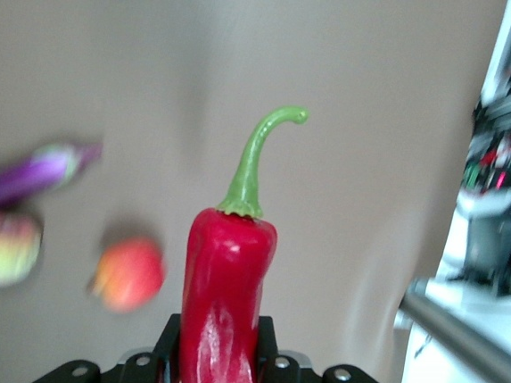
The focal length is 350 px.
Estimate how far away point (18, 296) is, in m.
0.434
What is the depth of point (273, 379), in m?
0.107
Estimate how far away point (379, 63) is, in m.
0.436
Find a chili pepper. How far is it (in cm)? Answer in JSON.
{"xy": [223, 313], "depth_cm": 12.4}
